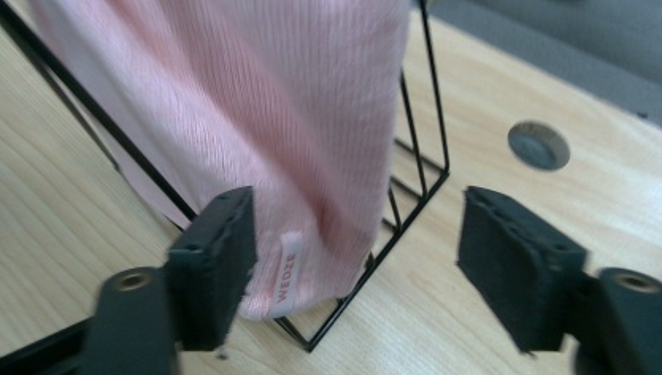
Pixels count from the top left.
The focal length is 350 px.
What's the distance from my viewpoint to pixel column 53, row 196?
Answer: 0.239 meters
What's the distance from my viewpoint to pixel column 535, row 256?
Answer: 0.069 meters
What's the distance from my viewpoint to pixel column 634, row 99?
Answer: 1.112 meters
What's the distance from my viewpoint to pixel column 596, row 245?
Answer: 0.239 meters
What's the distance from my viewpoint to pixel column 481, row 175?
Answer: 0.262 meters
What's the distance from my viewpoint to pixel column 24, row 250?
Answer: 0.220 meters
